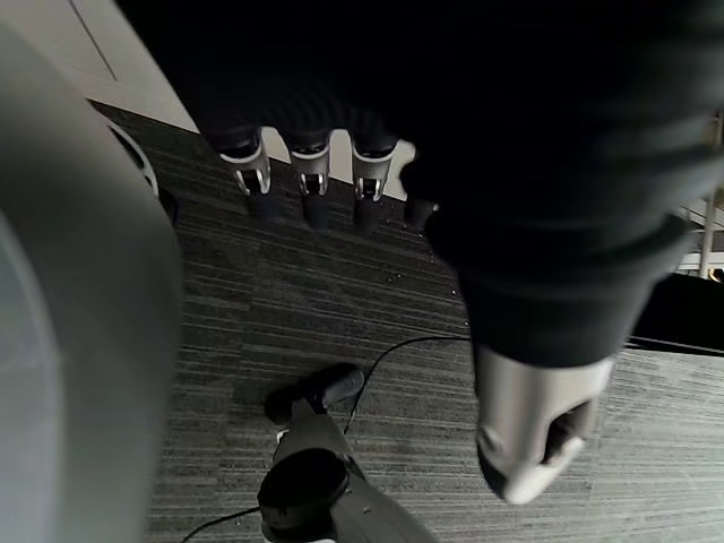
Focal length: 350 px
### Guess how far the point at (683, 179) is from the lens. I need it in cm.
8.3cm.

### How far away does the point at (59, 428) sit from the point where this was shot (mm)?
123mm.

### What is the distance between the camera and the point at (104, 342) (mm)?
141mm.

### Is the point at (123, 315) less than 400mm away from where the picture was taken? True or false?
True.

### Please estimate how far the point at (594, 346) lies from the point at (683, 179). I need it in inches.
2.3in.

